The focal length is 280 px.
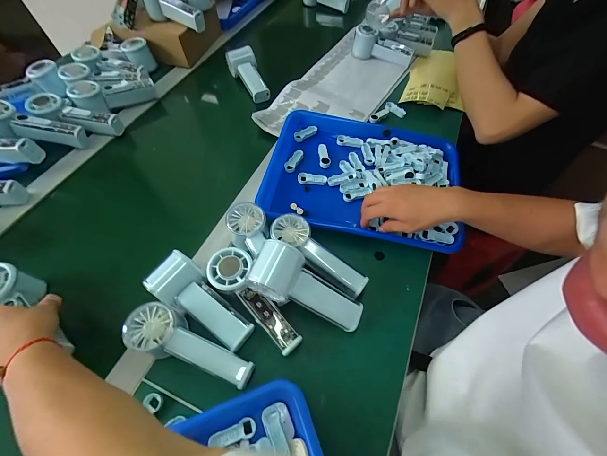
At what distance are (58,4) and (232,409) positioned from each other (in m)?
1.453

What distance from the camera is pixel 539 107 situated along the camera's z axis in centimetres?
42.4

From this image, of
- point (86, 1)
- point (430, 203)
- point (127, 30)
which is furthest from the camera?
point (86, 1)

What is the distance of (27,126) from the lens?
49.5 cm

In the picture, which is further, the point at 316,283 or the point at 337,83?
the point at 337,83

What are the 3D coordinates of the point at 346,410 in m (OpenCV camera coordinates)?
(0.053, 0.223, 0.342)

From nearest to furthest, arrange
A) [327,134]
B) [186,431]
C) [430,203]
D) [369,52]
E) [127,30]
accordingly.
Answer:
[186,431]
[430,203]
[327,134]
[127,30]
[369,52]

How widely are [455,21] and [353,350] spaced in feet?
1.886

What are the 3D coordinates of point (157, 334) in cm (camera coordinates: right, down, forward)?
(-16.9, 12.2, 32.9)

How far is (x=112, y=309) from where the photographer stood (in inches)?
21.03

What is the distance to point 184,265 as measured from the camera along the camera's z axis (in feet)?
1.216

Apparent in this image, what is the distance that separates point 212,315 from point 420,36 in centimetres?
82.0

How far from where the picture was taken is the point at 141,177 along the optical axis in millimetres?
1028

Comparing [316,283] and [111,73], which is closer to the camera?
[316,283]

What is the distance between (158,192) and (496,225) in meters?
1.090

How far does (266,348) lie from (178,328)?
0.113 meters

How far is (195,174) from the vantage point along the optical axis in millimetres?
1082

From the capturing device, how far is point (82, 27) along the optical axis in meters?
1.077

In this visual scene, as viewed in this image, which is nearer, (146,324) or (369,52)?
(146,324)

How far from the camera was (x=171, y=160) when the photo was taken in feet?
3.332

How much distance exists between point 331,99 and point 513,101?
1.120 ft

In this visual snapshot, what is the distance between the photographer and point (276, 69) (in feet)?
3.912

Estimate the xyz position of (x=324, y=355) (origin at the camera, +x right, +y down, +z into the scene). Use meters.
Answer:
(0.029, 0.173, 0.380)
